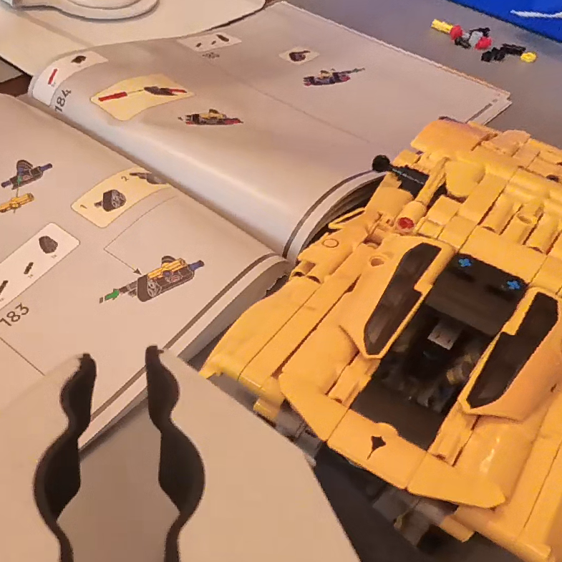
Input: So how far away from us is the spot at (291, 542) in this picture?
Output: 7.9 cm.
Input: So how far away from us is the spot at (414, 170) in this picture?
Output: 29.4 cm.
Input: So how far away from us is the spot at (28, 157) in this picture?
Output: 28.9 cm.
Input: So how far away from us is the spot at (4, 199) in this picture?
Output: 26.9 cm.
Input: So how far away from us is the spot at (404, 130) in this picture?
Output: 41.0 cm.
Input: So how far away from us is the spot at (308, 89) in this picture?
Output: 42.7 cm.
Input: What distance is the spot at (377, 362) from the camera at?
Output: 19.6 cm.
